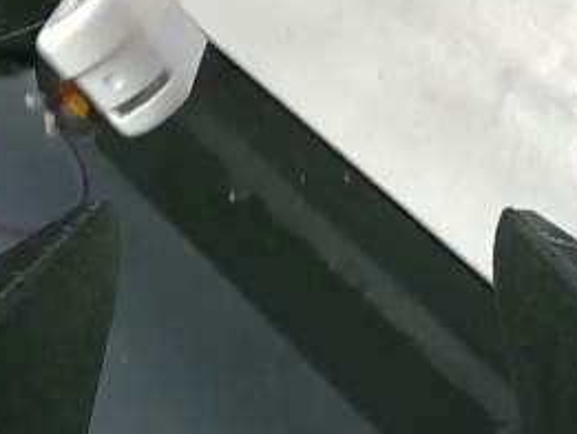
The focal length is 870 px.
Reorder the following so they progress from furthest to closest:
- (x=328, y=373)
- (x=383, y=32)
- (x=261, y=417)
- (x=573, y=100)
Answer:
(x=261, y=417) → (x=328, y=373) → (x=383, y=32) → (x=573, y=100)

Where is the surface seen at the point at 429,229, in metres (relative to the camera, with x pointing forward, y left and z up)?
(0.534, -0.087, -0.007)

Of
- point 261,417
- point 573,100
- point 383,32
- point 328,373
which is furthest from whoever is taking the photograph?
point 261,417

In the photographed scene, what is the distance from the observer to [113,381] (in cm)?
74.3

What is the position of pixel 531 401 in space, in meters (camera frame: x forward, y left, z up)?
(0.127, -0.035, -0.026)

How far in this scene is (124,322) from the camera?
720 millimetres

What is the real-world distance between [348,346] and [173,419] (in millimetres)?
190

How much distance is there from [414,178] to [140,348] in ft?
0.970

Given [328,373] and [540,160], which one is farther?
[328,373]

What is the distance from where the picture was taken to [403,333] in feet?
1.836

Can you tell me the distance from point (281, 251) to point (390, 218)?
3.61 inches

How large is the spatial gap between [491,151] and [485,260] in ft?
0.213

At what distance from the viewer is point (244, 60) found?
59.4cm

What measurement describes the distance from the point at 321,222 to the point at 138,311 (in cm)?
20.2

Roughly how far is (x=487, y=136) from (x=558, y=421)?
400 mm

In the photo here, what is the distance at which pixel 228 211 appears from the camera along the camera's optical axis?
0.626 metres

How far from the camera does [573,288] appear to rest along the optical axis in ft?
0.342

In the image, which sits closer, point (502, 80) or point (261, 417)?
point (502, 80)

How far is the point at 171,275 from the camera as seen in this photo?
2.215ft

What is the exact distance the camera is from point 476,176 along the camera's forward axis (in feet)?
1.663

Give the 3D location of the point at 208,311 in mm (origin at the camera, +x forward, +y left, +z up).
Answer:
(660, 58, -68)

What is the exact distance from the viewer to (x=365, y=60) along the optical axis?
53.5cm
